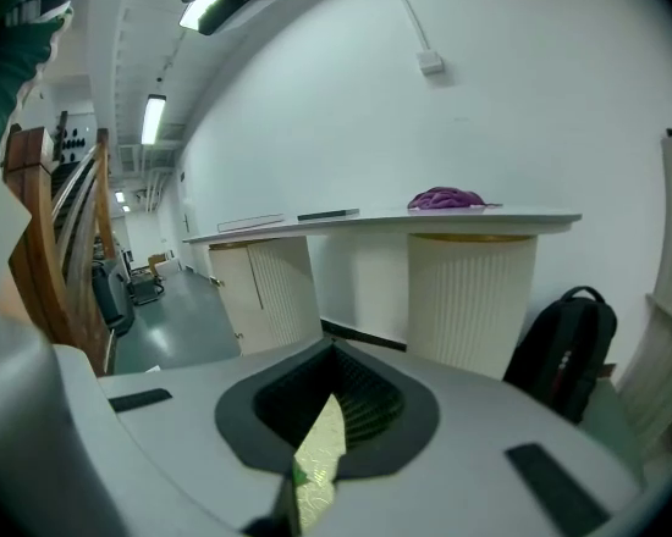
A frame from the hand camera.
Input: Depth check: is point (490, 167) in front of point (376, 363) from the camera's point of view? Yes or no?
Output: no
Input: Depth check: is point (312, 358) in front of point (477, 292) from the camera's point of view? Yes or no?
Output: yes
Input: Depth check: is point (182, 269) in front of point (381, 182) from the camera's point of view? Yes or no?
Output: no
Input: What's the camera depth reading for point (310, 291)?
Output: The range from the camera to point (310, 291) is 74.3 cm.
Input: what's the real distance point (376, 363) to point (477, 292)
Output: The Euclidean distance from point (376, 363) to point (477, 292) measures 27.7 cm.
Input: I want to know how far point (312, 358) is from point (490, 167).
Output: Point (312, 358) and point (490, 167) are 75.6 cm apart.
